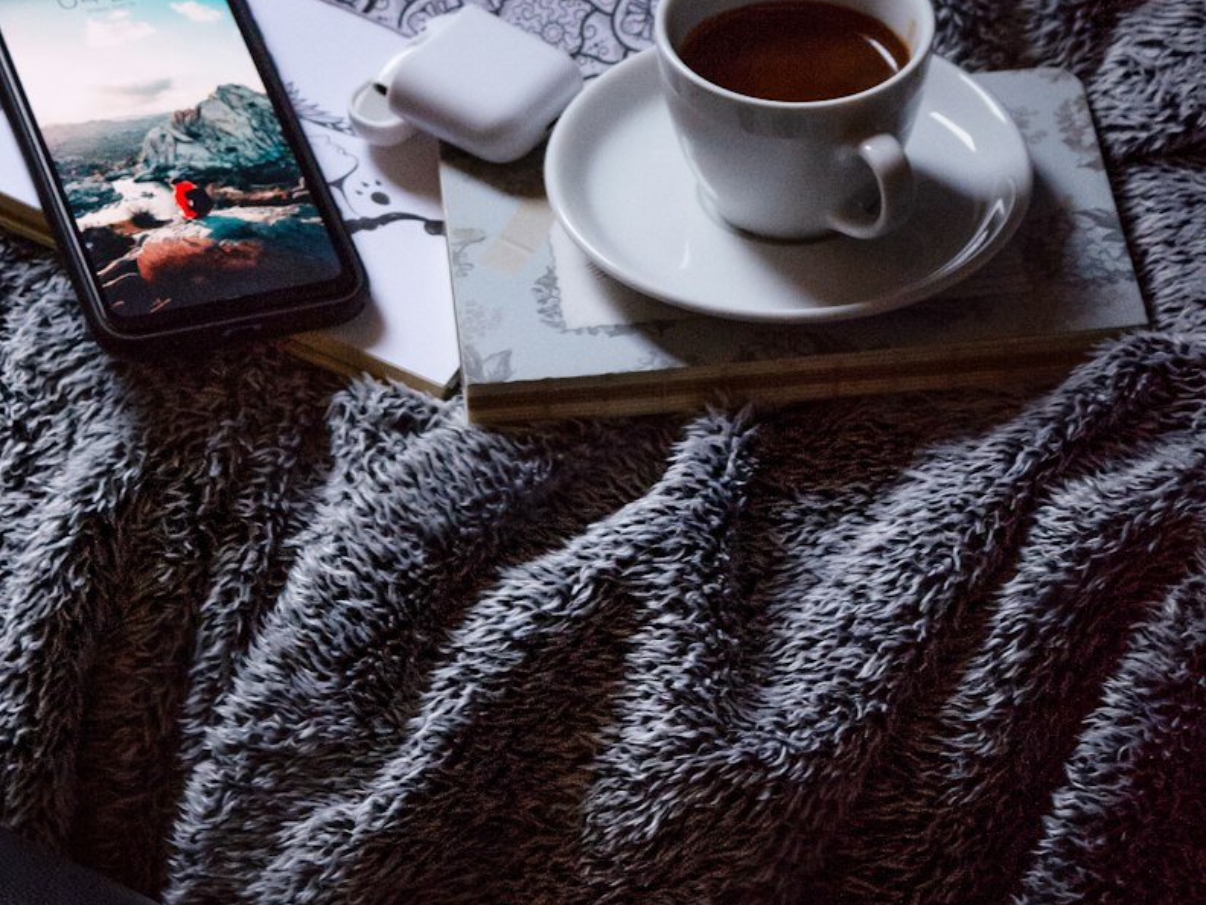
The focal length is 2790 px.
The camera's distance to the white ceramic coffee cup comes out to 76.0 centimeters.
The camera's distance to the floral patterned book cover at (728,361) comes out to 79.1 centimeters.
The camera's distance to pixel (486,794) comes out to 77.1 centimeters.
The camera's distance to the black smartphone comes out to 86.4 centimeters.
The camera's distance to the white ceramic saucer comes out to 79.5 centimeters.
